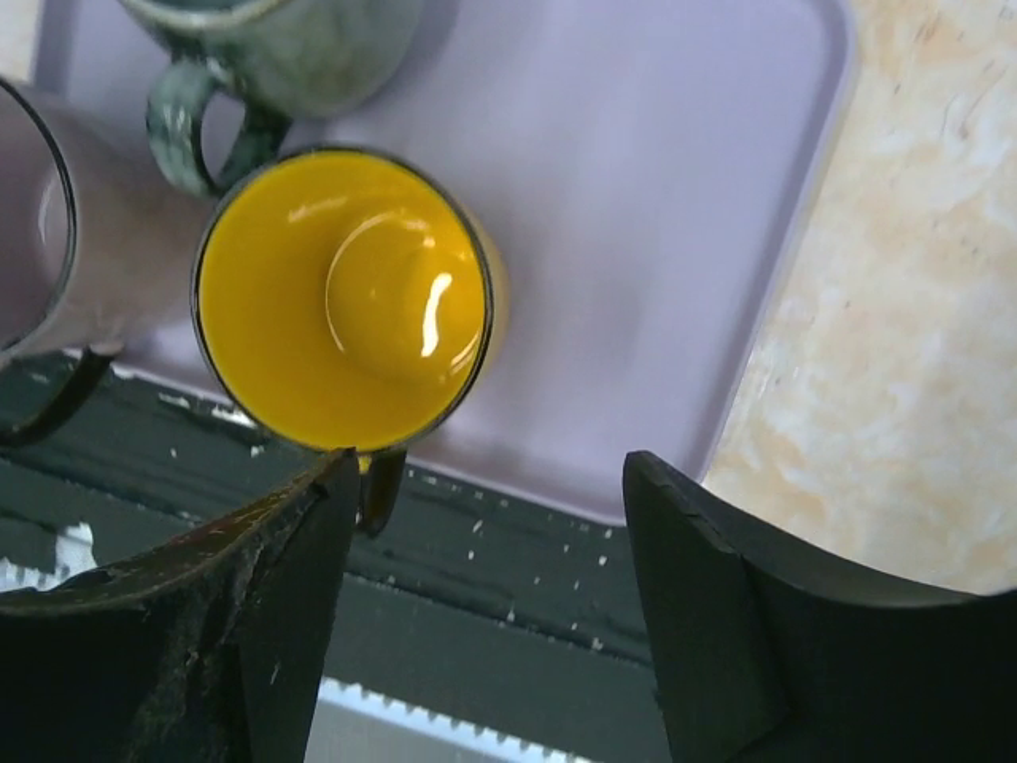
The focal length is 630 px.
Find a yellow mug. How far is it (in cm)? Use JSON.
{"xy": [351, 290], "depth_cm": 25.0}
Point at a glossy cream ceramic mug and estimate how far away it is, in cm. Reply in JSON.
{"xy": [100, 239], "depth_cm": 18.8}
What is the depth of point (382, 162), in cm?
16.7
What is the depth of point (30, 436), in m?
0.242
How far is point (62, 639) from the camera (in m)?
0.048
